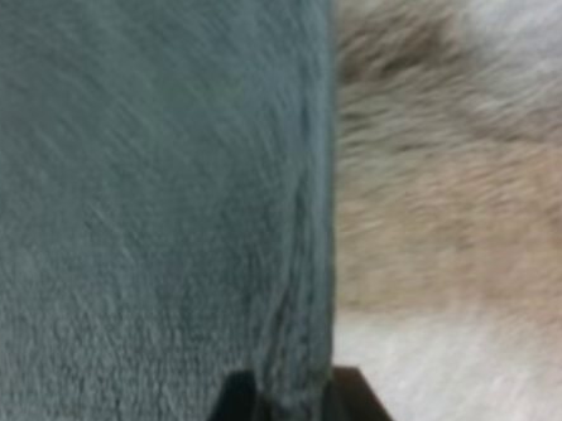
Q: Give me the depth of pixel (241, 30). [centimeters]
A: 14.1
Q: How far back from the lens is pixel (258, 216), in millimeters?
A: 145
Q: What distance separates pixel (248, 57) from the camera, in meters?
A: 0.142
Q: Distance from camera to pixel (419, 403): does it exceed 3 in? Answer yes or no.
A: Yes
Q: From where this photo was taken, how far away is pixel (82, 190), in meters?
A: 0.160
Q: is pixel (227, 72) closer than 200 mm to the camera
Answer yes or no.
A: Yes
